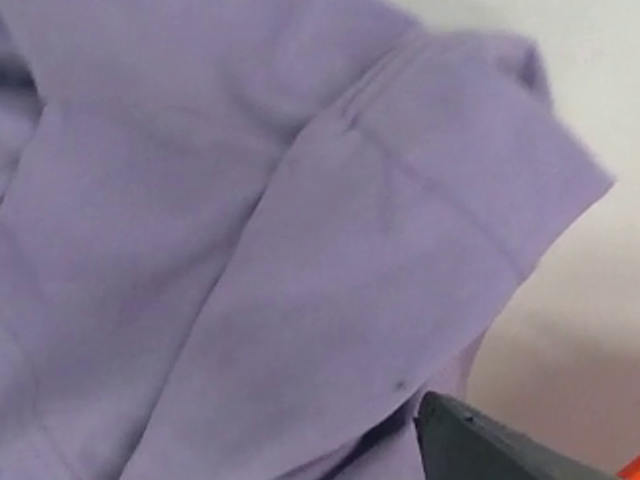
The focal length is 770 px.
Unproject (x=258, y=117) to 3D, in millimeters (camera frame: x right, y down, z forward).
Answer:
(-24, -45, 289)

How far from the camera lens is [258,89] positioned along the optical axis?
0.290 m

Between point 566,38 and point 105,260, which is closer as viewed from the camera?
point 105,260

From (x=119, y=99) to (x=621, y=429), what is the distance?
0.243 metres

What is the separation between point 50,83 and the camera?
0.271 meters

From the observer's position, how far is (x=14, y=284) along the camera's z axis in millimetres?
267

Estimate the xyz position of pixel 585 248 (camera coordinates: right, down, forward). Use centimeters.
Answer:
(10.6, 0.5, 33.1)

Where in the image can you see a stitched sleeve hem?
(440, 138)

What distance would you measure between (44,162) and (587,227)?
217 mm

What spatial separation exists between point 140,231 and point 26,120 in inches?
2.26

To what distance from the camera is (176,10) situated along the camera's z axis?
0.938ft

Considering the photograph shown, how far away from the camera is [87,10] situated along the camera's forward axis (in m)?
0.277

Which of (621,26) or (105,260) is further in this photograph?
(621,26)

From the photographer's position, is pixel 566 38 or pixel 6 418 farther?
pixel 566 38

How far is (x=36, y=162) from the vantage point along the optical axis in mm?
268

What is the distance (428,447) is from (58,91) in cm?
19.4

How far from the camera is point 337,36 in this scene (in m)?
0.296

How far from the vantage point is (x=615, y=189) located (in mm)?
335
